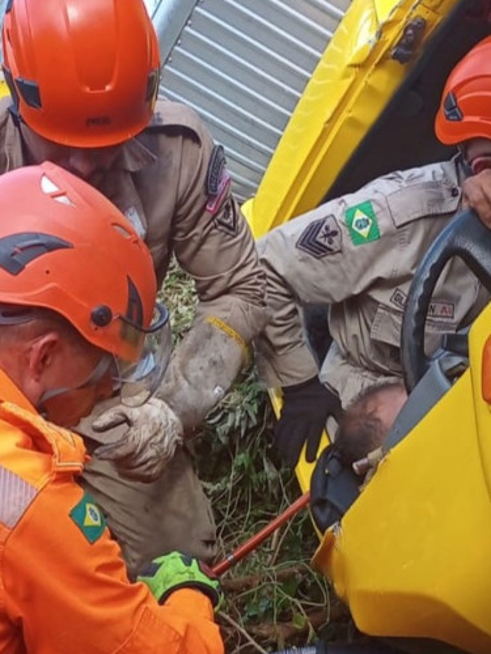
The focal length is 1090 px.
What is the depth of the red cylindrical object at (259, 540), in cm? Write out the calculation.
Edge pixels: (211, 575), (309, 497)
Real size ≈ 34.6 cm
Apparent size = √((309 - 211)² + (575 - 497)²) = 125 px
Distance = focal length · real size / apparent size = 1090 · 34.6 / 125 = 301.7 cm
